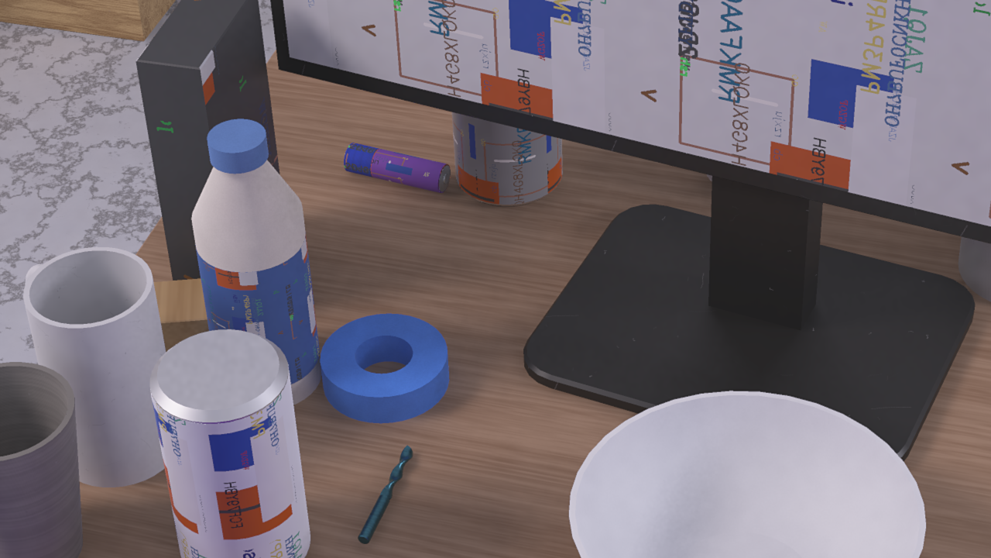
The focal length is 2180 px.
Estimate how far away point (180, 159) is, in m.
1.19
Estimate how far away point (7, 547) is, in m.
1.08
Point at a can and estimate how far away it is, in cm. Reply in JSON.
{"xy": [231, 447], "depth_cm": 102.2}
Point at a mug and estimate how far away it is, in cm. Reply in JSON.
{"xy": [102, 356], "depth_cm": 109.4}
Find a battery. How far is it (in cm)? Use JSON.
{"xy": [397, 167], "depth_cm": 133.8}
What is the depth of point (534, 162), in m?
1.31
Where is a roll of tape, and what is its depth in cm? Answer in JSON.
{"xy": [389, 388], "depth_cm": 117.4}
